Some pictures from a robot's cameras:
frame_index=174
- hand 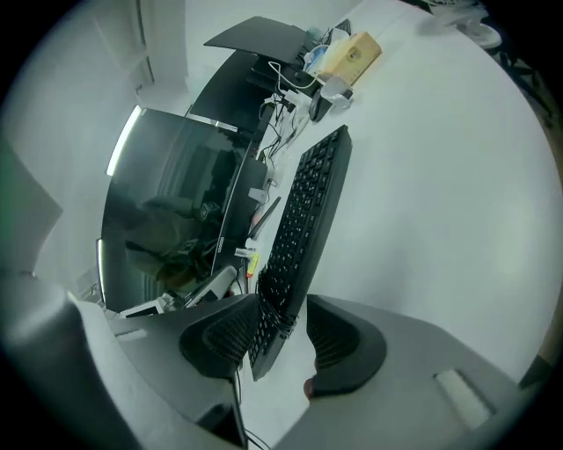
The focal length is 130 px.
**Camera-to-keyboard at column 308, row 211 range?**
172 millimetres.

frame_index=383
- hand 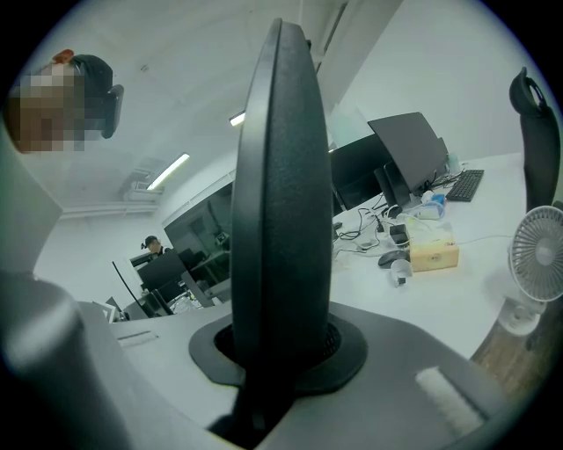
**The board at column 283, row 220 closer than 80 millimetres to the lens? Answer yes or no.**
Yes.

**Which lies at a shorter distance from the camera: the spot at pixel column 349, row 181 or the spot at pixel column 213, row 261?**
The spot at pixel column 213, row 261.

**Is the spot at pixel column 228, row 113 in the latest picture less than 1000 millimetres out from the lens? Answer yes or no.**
No.

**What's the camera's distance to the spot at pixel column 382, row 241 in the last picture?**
421 millimetres.

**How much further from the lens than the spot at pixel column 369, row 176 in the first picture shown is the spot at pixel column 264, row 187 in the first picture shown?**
367 millimetres.

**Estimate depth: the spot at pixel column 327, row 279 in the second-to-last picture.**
143 millimetres.

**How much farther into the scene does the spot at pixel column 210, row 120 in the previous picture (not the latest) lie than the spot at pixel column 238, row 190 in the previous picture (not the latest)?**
164 millimetres.

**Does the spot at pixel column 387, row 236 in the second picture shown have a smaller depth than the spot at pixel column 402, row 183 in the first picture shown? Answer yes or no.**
No.

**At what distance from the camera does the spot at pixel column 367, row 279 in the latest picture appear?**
337 millimetres.

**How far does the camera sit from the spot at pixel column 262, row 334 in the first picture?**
183 millimetres.

